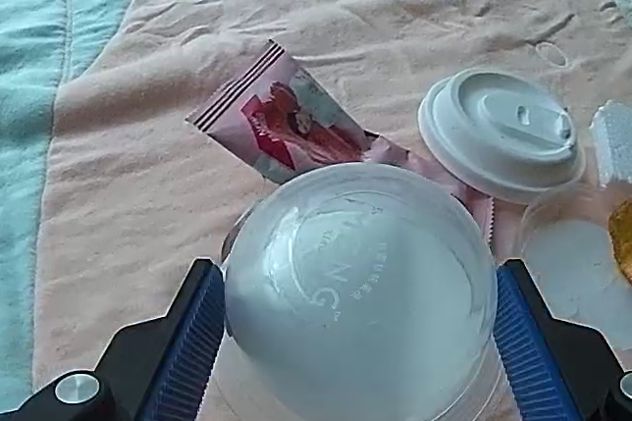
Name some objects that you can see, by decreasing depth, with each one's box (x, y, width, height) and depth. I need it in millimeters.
1. white plastic cup lid: [418, 69, 164, 136], 293 mm
2. pink snack wrapper: [187, 42, 308, 202], 241 mm

